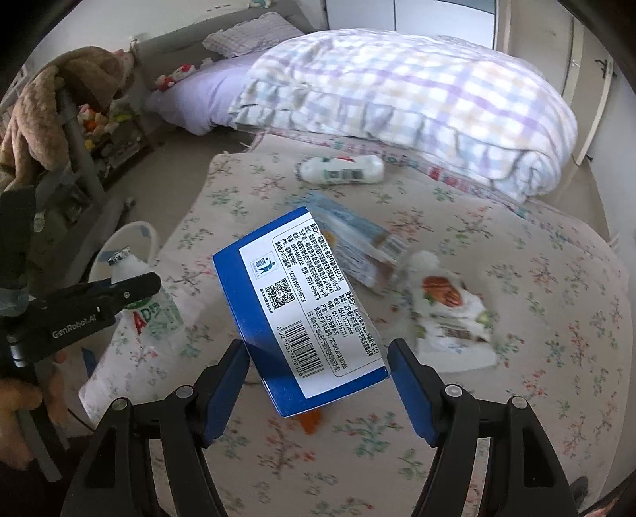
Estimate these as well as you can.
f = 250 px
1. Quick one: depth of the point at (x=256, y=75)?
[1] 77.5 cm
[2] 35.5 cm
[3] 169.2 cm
2
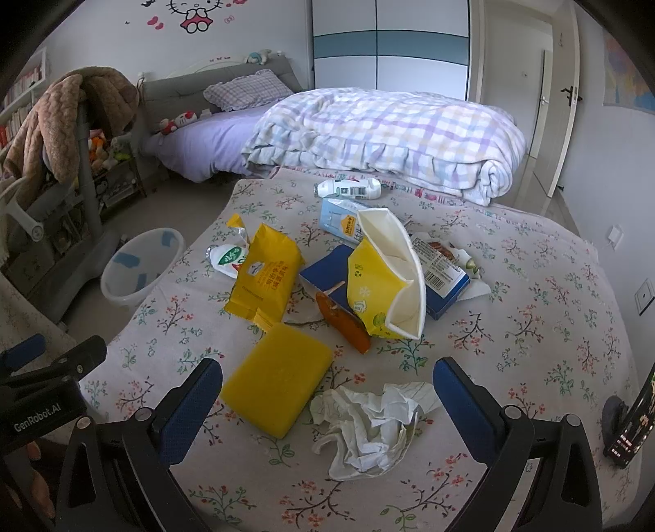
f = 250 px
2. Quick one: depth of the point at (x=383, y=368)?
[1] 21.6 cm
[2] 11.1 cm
1
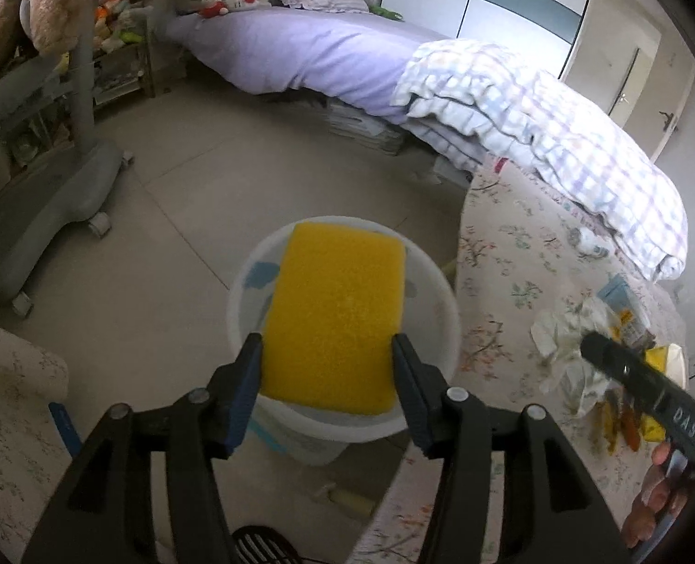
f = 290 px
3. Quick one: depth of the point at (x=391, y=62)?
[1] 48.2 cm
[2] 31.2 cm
1
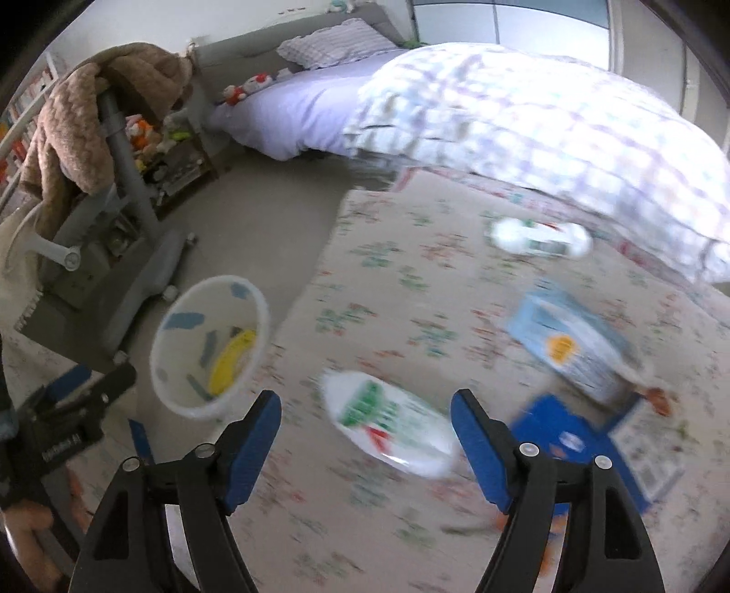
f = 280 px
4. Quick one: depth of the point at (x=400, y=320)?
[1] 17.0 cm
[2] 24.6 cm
2
